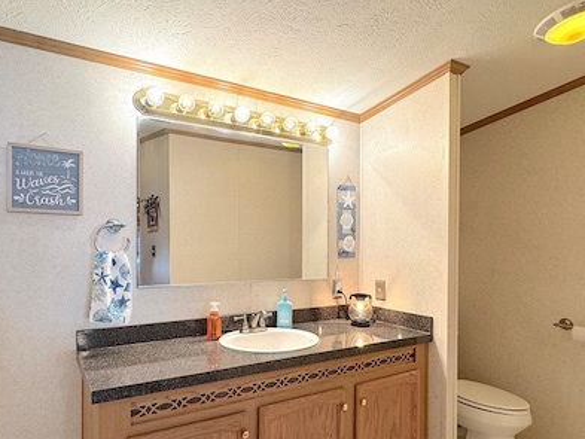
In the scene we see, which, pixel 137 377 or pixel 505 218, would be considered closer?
pixel 137 377

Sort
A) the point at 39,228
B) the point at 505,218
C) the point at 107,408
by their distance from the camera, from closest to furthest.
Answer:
1. the point at 107,408
2. the point at 39,228
3. the point at 505,218

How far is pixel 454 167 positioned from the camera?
1.99 metres

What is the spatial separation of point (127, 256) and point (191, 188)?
47 centimetres

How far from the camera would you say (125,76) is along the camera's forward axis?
1658 mm

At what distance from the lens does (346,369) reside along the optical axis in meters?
1.62

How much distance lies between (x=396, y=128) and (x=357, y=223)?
60cm

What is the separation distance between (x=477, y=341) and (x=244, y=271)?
1.88 meters

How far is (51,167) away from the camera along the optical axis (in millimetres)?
1431

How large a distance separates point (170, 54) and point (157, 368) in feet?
4.44

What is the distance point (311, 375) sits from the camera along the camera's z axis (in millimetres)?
1516

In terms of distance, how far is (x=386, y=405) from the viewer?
1.76 metres

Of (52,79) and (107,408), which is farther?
(52,79)

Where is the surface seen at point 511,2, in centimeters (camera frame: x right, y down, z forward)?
(84, -84, 163)

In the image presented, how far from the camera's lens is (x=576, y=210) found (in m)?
2.33

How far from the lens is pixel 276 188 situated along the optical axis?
7.04ft

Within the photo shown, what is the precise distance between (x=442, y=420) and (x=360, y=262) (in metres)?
0.97

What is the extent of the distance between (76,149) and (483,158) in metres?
2.62

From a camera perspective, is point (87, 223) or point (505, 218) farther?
point (505, 218)

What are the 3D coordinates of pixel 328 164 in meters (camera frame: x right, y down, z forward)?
(0.20, -0.32, 2.33)

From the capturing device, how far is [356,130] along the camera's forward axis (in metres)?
2.48

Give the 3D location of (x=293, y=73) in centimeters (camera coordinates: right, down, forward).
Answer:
(-1, -73, 194)

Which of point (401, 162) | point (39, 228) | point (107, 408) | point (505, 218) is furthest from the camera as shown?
point (505, 218)
